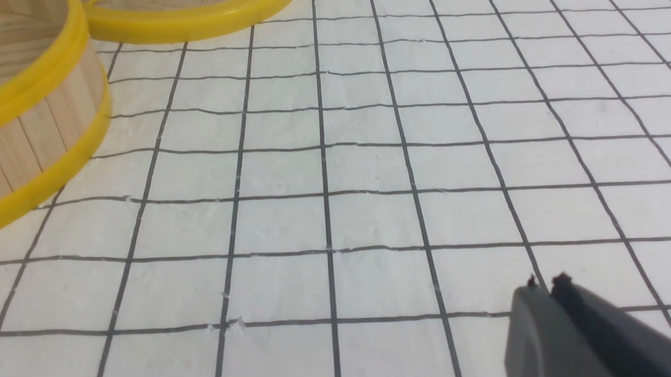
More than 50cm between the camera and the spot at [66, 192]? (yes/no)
no

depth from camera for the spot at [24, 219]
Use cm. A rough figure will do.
around 30cm

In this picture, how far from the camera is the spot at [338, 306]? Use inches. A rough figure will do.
around 10in

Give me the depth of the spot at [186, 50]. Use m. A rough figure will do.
around 0.43m

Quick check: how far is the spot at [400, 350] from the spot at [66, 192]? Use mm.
around 198mm

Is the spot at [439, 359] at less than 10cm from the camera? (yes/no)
no

